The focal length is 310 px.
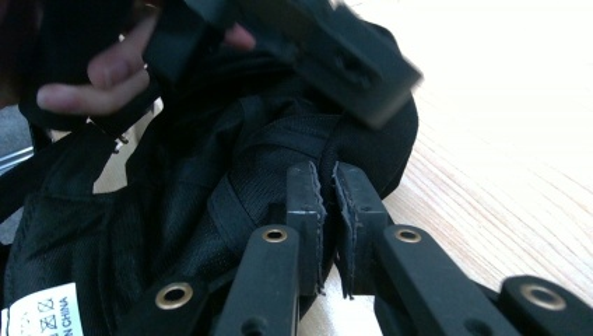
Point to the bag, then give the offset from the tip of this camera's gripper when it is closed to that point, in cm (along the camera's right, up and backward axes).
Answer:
(174, 210), offset (-7.7, -1.7, -5.7)

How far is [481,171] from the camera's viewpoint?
0.621 feet

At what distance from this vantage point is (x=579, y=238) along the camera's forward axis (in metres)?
0.159

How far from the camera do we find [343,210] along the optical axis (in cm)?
8.6

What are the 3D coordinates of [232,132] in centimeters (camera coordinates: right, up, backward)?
(-4.1, 2.3, -19.9)

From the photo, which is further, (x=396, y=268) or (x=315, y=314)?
(x=315, y=314)

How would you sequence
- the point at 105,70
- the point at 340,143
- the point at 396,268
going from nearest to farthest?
1. the point at 396,268
2. the point at 340,143
3. the point at 105,70

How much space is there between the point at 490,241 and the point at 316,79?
14.2 centimetres

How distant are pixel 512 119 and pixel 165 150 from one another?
24.5cm

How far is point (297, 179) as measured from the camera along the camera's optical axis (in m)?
0.097

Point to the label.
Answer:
[45,312]

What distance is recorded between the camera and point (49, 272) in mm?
130

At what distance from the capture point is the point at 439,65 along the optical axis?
26.1 centimetres

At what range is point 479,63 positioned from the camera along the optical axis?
0.261 meters

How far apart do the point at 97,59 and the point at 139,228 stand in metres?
0.087

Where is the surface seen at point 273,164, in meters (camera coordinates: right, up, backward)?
(-0.011, 0.001, -0.145)

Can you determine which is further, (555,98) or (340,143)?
(555,98)

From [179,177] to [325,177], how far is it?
10.8 cm

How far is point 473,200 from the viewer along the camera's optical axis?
17.6 centimetres
